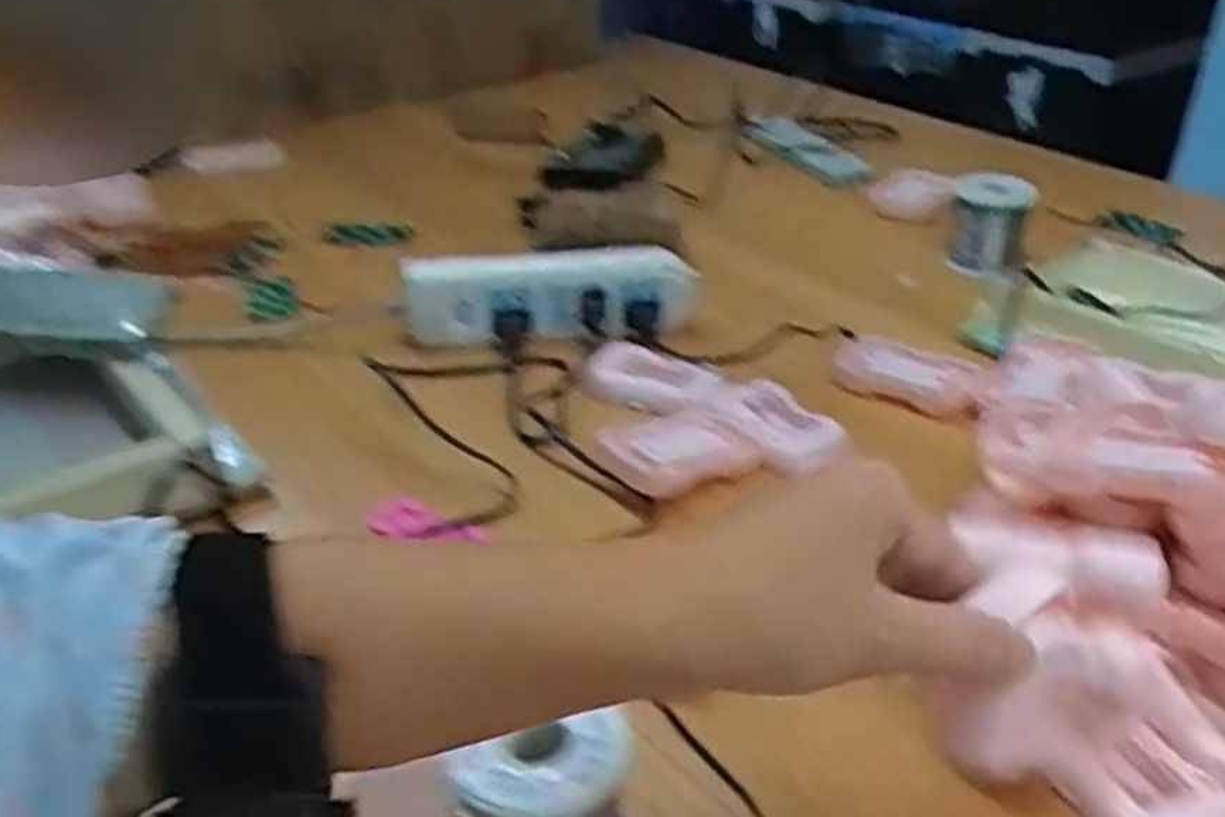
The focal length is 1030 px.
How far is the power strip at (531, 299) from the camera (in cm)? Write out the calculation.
Edge pixels: (402, 305), (698, 287)
Real size ≈ 20.7 cm
Size in the image = √((698 - 402)² + (305 - 287)²) = 297 px
Depth = focal length × real size / size in the image = 1030 × 20.7 / 297 = 71.8 cm
